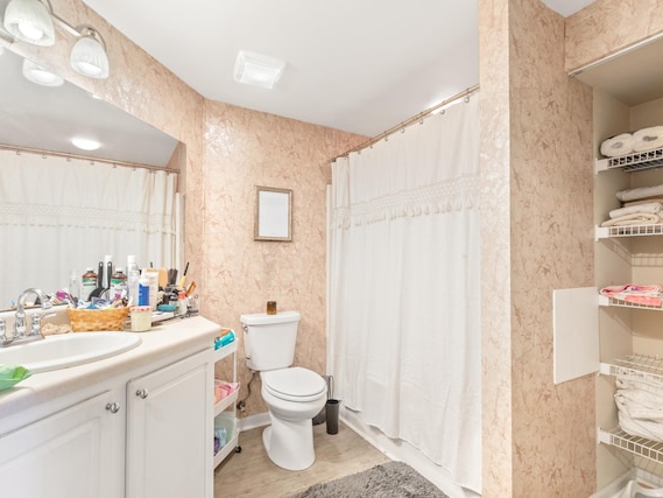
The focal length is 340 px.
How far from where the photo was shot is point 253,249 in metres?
2.50

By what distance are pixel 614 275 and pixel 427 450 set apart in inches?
52.7

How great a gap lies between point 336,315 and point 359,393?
0.59m

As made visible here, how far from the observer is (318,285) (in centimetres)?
275

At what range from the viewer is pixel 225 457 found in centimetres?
204

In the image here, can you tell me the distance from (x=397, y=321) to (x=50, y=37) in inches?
81.8

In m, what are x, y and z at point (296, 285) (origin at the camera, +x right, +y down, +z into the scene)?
(-0.28, 0.29, 2.65)

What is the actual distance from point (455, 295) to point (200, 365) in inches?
49.2

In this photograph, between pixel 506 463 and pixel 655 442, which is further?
pixel 655 442

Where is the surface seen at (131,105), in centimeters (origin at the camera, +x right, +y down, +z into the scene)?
(-102, -73, 170)

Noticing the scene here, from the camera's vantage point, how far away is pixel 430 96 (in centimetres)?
221

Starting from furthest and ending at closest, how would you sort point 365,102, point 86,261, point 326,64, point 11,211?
point 365,102 > point 326,64 > point 86,261 > point 11,211

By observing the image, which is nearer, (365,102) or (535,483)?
(535,483)

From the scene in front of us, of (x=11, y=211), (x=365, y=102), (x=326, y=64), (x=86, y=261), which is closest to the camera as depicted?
(x=11, y=211)

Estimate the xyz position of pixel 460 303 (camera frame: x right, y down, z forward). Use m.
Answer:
(0.65, 0.28, 1.69)

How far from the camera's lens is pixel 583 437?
1.53 meters

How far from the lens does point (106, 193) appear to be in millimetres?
1579

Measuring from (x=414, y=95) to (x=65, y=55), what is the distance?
185 centimetres

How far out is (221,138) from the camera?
7.80 feet

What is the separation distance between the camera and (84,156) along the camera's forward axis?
1493 millimetres

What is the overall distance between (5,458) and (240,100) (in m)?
2.20

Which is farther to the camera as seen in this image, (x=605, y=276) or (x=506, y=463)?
(x=605, y=276)

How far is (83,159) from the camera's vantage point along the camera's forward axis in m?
1.49
